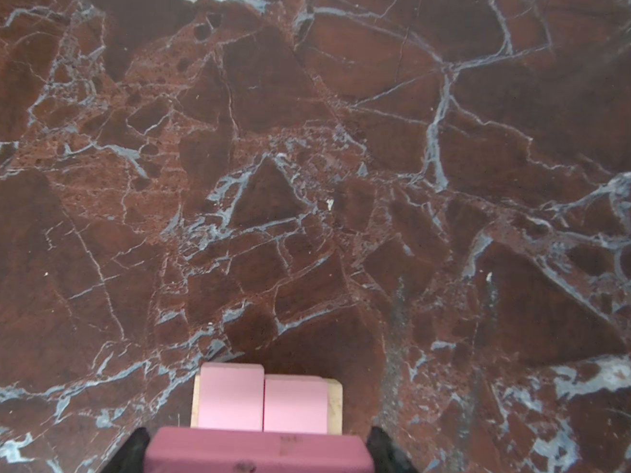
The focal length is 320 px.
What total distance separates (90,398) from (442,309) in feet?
0.66

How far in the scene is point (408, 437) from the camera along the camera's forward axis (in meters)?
0.18

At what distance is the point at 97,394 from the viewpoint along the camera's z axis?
0.15m

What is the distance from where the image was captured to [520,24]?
264mm

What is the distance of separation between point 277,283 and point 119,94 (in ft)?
0.48

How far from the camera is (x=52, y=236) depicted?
0.527 ft

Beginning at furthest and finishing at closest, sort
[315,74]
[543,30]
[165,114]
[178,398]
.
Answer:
[543,30] → [315,74] → [165,114] → [178,398]

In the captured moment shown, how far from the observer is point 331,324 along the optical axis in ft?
0.61

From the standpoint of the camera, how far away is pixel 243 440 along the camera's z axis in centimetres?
8.5

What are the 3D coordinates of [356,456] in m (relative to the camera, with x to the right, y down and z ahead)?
(0.010, 0.055, 0.087)

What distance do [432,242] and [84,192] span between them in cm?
20.8

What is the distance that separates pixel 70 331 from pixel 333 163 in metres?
0.18

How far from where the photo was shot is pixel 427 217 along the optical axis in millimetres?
216

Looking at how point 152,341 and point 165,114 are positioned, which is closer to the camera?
point 152,341

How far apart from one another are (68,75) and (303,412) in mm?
226

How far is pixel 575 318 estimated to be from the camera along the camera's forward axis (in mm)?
223

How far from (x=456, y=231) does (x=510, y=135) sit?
7.4 cm

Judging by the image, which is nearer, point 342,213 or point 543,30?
point 342,213

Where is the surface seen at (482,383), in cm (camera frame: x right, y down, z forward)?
(9.1, 7.8, 20.1)

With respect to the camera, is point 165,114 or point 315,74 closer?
point 165,114

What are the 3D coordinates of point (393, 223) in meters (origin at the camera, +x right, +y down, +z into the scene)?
(0.045, -0.007, 0.210)

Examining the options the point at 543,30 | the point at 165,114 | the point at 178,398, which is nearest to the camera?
the point at 178,398

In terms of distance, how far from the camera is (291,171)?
202 millimetres
